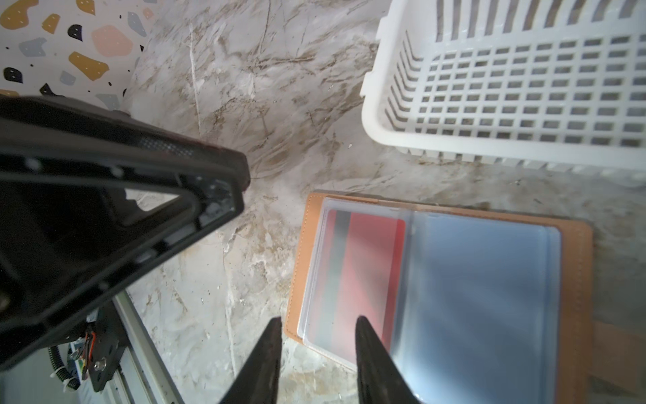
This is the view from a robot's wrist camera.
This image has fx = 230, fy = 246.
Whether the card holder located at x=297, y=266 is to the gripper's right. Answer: no
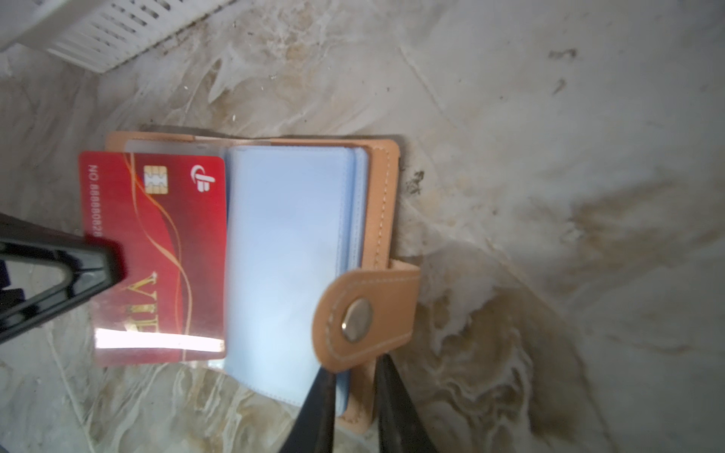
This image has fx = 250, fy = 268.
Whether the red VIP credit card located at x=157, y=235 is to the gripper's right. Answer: no
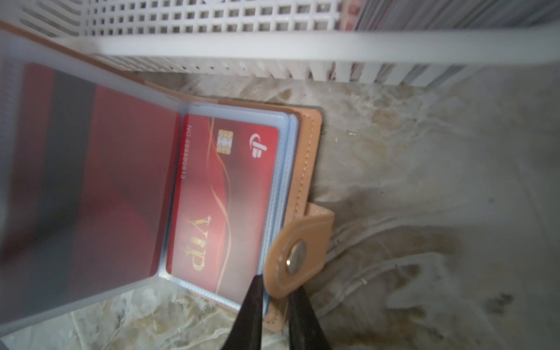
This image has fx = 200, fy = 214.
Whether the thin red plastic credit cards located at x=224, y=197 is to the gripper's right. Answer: no
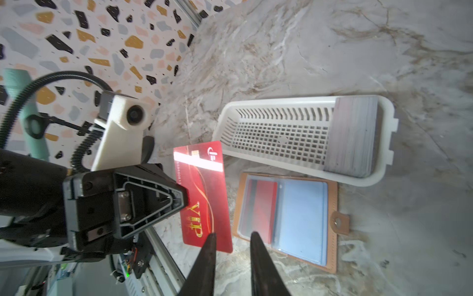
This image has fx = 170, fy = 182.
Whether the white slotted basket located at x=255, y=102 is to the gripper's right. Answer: yes
